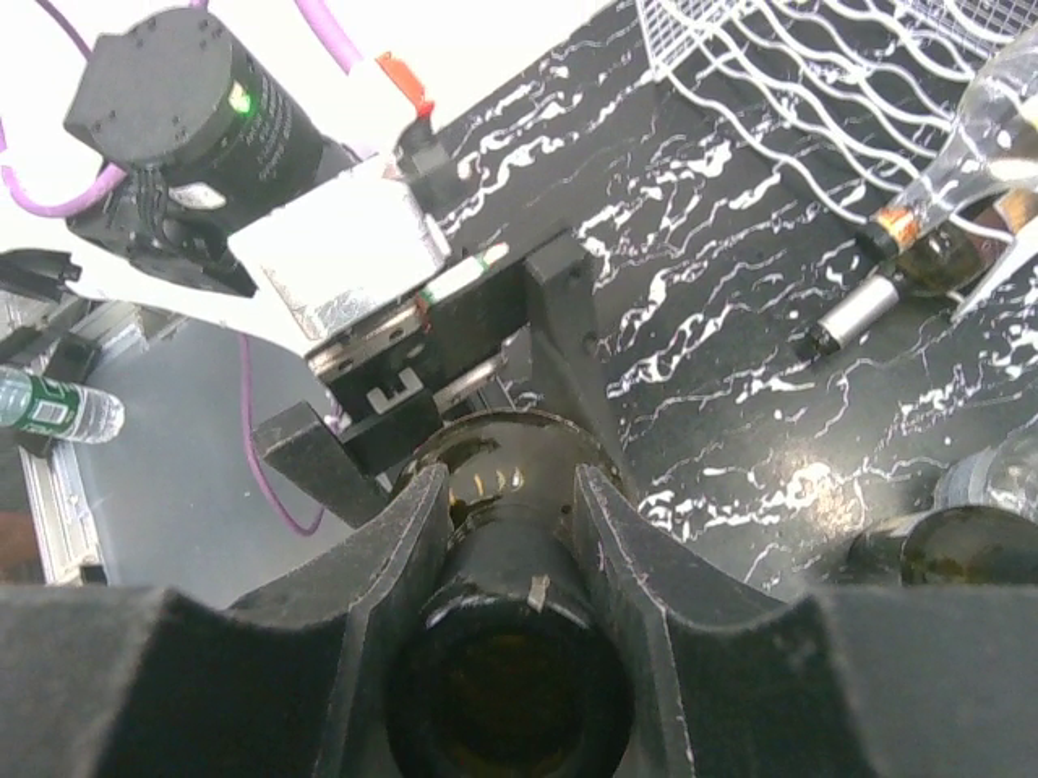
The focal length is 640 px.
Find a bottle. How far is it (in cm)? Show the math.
Location: (70, 412)
Endpoints: (52, 437), (64, 383)
Apparent size = sqrt((64 - 52)**2 + (437 - 383)**2) = 55 px
Real size ~ 6.3 cm
Depth = focal length * real size / apparent size = 640 * 6.3 / 55 = 73.3 cm
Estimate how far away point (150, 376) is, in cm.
79.6
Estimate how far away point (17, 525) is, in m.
0.787
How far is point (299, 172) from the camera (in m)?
0.230
